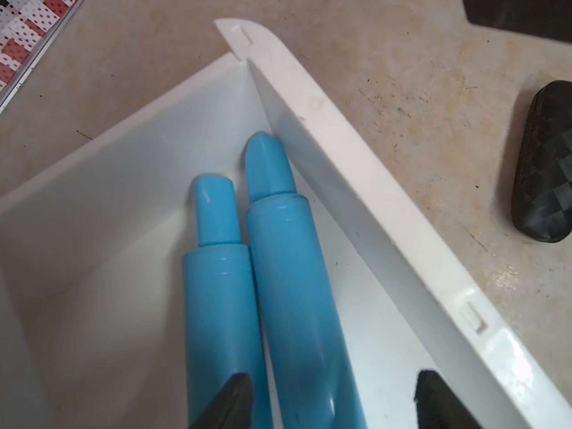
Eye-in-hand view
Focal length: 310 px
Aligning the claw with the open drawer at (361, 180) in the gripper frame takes 10 millimetres right and 50 millimetres up.
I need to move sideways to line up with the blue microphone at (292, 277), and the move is 16 millimetres left.
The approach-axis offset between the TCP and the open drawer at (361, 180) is 37 millimetres.
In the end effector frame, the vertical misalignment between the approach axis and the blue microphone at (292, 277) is 8 millimetres up.
